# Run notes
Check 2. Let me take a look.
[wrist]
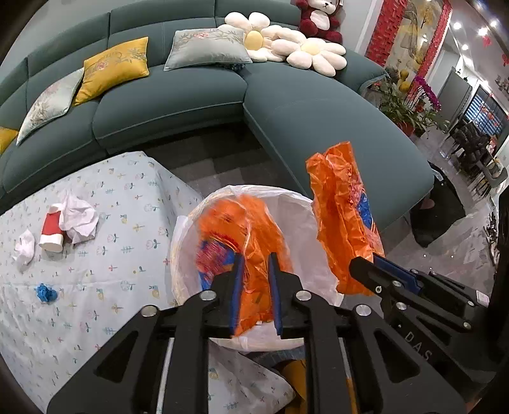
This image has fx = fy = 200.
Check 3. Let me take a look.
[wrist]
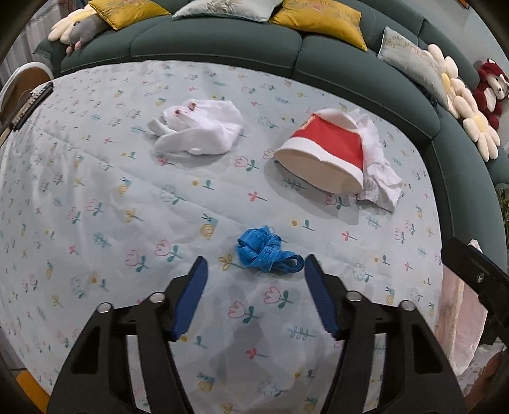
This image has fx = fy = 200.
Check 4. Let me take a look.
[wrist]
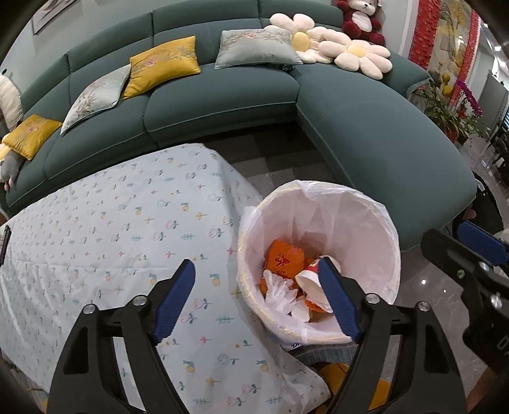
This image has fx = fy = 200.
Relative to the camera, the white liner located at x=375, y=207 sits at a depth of 285 mm.
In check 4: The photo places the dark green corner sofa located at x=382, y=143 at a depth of 496 mm.
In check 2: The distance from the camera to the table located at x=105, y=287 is 212 mm.
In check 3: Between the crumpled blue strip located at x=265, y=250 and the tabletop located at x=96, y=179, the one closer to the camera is the crumpled blue strip.
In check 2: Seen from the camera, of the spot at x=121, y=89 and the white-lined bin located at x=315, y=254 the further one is the spot at x=121, y=89.
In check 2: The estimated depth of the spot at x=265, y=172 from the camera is 993 mm.
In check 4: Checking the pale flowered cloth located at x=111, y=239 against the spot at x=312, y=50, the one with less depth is the pale flowered cloth located at x=111, y=239.
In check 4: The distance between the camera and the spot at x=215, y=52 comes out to 907 mm.
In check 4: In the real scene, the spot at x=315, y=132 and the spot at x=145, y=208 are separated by 625 mm, point to point.
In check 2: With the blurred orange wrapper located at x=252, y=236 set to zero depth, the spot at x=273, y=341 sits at 60 mm.
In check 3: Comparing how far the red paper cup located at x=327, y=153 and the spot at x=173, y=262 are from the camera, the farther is the red paper cup located at x=327, y=153.
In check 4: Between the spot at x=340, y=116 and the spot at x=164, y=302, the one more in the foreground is the spot at x=164, y=302.
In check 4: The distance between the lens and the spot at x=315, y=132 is 677 mm.
